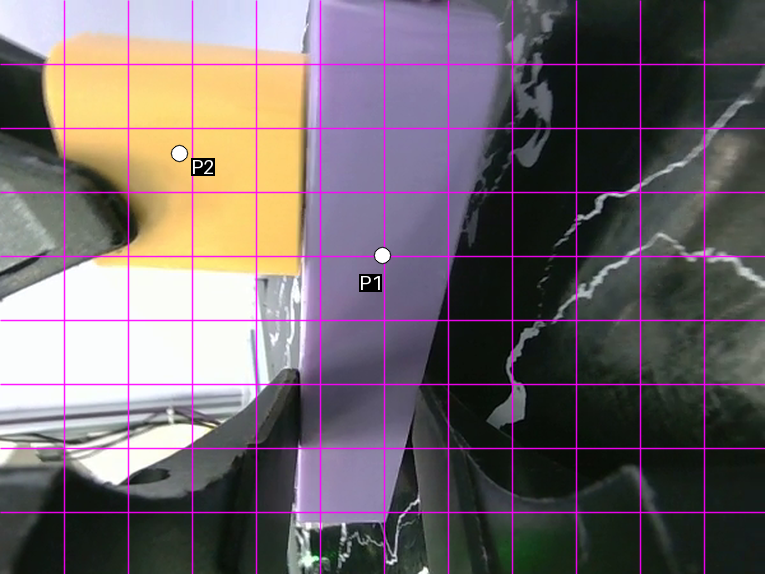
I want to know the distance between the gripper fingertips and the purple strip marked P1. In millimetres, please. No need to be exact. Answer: 57
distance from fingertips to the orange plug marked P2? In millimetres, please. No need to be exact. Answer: 85
